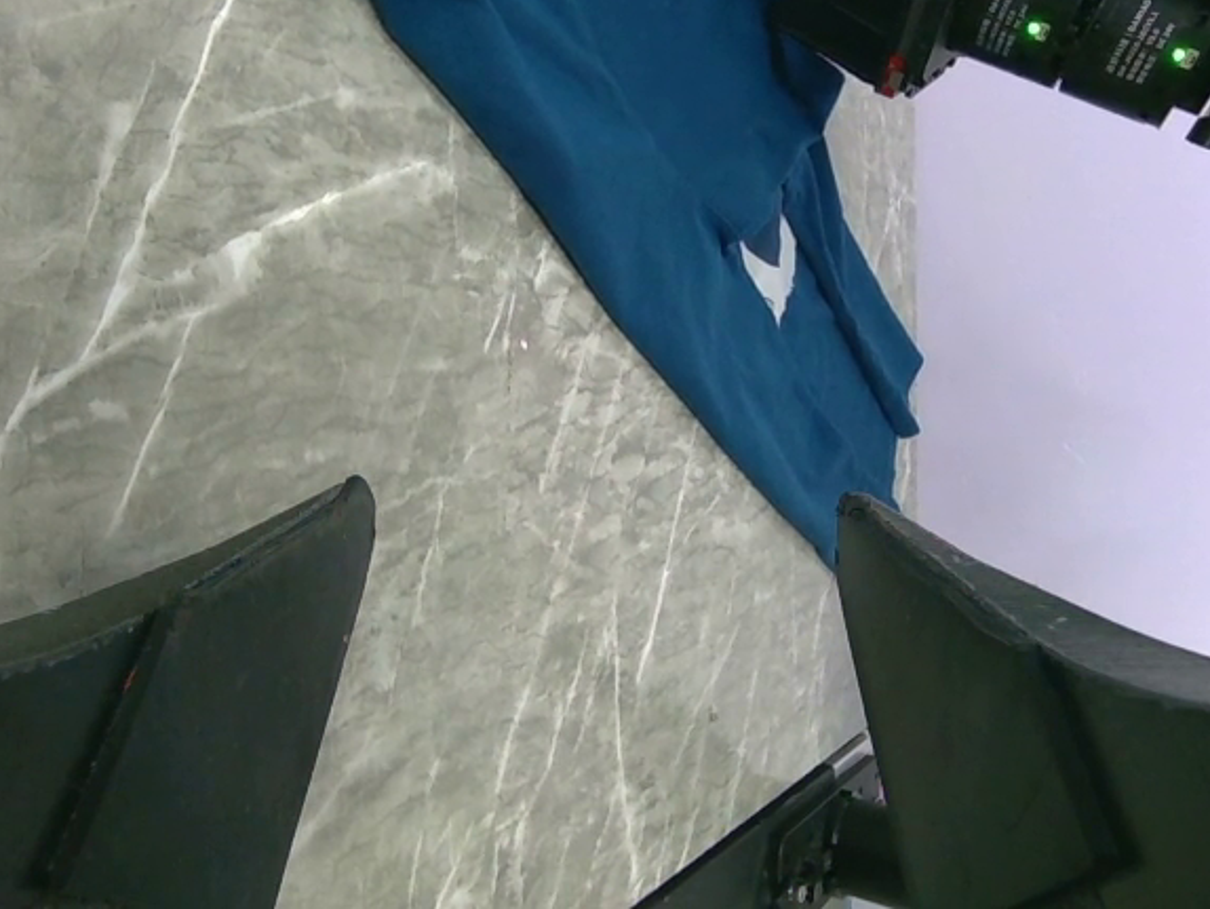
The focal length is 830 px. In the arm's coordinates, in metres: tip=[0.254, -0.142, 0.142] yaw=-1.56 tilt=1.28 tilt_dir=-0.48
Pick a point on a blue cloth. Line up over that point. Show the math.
Blue cloth: pixel (591, 32)
Where the gripper would land: (202, 502)
Offset right in the picture ≈ 0.139 m
Offset up in the picture ≈ 0.200 m
Picture right, in the arm's axes = (cos(yaw), sin(yaw)) = (cos(-1.56), sin(-1.56)) = (0.011, -1.000)
Picture up, in the arm's axes = (-sin(yaw), cos(yaw)) = (1.000, 0.011)
Move = offset right · picture right + offset up · picture up = 0.139 · (0.011, -1.000) + 0.200 · (1.000, 0.011) = (0.202, -0.137) m
Goal = tip + move = (0.254, -0.142) + (0.202, -0.137) = (0.456, -0.279) m
Distance to move = √(0.202² + (-0.137)²) = 0.244 m
Lined up already (within 0.02 m)? 0.244 ≥ 0.02, so no
